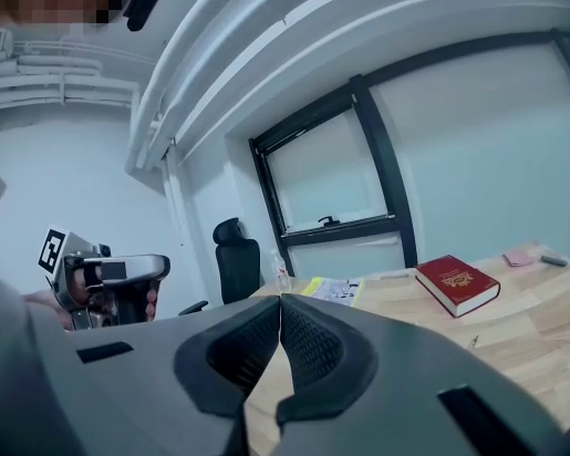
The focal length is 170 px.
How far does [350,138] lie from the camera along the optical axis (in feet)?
3.116

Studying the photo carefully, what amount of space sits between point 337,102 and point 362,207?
2.338 feet

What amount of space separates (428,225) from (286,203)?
1046mm

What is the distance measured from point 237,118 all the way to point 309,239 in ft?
3.394

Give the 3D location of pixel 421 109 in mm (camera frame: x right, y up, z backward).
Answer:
(813, 678, -674)

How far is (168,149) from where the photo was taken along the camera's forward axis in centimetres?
131.6

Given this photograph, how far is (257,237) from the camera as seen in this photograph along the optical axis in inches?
49.06

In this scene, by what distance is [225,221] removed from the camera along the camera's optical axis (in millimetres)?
1234

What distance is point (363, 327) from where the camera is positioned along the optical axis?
0.224 ft

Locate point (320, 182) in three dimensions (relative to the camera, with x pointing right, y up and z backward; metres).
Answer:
(0.258, 0.330, -1.159)

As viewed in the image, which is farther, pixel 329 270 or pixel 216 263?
pixel 216 263

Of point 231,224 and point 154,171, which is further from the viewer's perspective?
point 154,171

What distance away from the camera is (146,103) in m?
0.671

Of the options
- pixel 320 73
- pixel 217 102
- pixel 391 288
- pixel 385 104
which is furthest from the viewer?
pixel 217 102

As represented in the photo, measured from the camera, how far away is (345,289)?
0.675 m

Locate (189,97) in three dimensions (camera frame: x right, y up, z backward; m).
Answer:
(-0.609, 0.815, -0.784)

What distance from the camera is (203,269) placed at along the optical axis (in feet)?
4.868

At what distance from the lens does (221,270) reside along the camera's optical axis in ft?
4.265

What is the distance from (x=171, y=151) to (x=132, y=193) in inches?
22.33

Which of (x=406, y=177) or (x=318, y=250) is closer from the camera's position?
(x=406, y=177)

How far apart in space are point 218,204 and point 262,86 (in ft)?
3.074

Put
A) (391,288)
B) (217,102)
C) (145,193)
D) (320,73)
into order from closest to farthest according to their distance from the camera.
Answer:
(391,288)
(320,73)
(217,102)
(145,193)

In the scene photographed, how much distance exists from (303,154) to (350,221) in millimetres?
594
